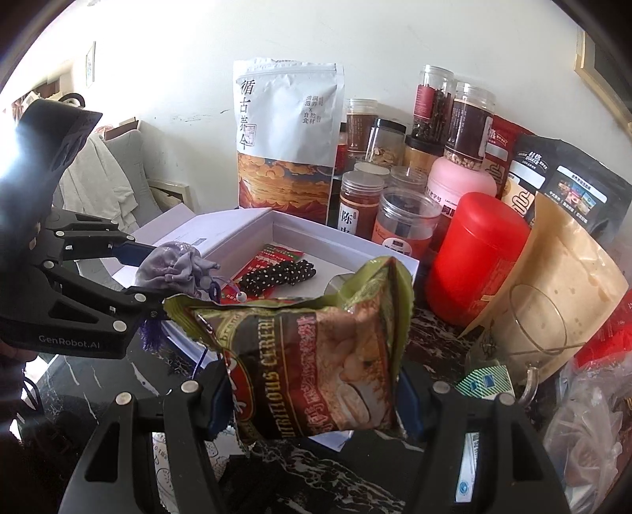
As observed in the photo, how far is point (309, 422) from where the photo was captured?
8.0 centimetres

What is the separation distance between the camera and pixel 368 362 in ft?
0.27

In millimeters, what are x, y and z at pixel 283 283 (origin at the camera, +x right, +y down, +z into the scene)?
(-38, 13, 305)

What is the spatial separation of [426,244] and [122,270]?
0.48 m

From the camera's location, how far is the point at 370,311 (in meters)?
0.08

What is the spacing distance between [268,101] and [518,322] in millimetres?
391

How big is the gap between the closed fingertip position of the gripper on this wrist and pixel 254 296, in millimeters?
169

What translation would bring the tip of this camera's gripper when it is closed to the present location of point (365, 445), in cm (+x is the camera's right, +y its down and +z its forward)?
(4.6, 11.9, 4.7)

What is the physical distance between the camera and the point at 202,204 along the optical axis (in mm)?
804

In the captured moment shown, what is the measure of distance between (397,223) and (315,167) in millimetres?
131

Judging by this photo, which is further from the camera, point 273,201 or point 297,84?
point 273,201

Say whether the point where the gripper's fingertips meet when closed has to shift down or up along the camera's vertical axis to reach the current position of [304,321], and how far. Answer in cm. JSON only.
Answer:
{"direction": "up", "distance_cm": 2.0}

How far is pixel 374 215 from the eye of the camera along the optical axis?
0.32 m

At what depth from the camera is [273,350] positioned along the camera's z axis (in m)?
0.08

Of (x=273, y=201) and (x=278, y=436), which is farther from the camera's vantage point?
(x=273, y=201)

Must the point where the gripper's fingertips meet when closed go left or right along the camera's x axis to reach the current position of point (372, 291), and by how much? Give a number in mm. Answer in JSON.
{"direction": "right", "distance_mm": 20}

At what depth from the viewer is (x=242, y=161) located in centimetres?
35.5

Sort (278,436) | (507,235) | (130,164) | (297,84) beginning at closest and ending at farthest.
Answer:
(278,436)
(507,235)
(297,84)
(130,164)

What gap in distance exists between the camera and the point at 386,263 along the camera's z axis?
0.09 metres

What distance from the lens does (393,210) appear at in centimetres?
27.8

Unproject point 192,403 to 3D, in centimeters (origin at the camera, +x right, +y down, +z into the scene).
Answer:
(-4.1, 4.4, 6.6)

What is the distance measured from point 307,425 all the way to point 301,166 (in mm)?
302

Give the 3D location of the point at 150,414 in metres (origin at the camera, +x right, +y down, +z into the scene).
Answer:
(-0.057, 0.049, 0.059)

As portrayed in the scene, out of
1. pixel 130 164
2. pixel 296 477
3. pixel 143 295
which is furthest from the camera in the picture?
pixel 130 164

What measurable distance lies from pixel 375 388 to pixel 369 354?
1.4cm

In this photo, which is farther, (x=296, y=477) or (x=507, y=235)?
(x=507, y=235)

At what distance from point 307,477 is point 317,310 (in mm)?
172
